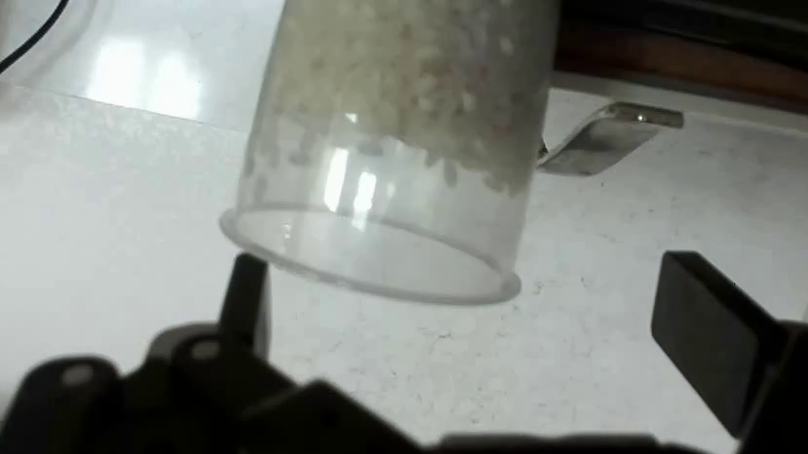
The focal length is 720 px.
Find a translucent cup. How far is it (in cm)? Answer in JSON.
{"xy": [395, 134], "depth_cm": 13.1}
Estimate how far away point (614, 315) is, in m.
0.682
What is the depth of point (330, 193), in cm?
13.4
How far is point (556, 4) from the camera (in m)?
0.144
